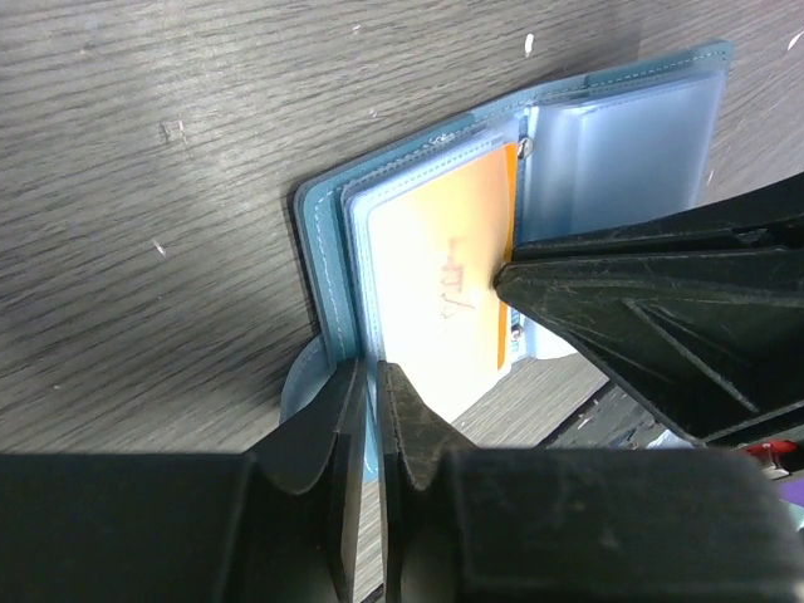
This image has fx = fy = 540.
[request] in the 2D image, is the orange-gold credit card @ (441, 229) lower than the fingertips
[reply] No.
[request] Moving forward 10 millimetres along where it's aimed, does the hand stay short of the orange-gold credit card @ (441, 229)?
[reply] yes
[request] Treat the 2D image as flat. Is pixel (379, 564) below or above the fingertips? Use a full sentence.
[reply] In the 2D image, pixel (379, 564) is below the fingertips.
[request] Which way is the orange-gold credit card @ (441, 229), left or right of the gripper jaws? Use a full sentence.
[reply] The lateral correction needed for the orange-gold credit card @ (441, 229) is to the right.
